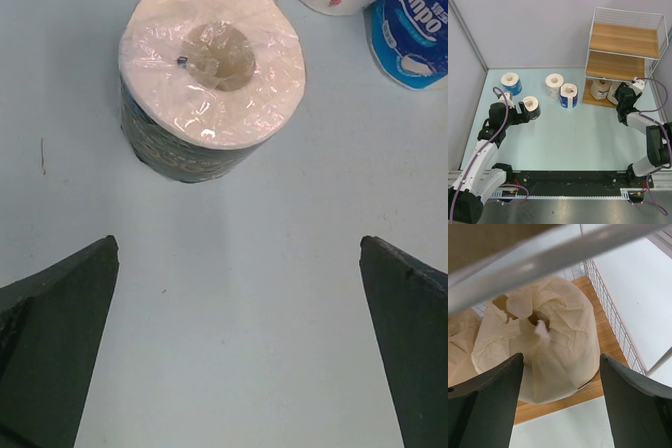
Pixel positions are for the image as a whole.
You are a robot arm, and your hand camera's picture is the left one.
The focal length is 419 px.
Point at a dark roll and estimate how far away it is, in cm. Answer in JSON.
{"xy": [212, 75], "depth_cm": 21.6}
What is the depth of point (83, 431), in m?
0.261
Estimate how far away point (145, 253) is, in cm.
28.9
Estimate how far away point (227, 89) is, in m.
0.217
